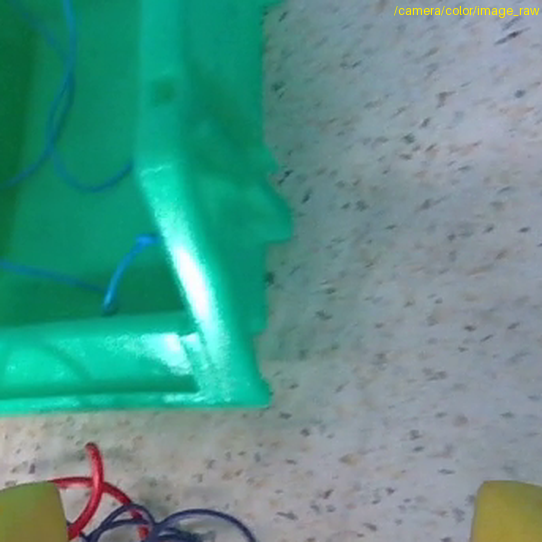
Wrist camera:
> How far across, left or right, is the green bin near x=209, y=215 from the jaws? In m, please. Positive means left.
0.012
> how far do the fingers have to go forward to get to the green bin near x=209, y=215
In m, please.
0.054
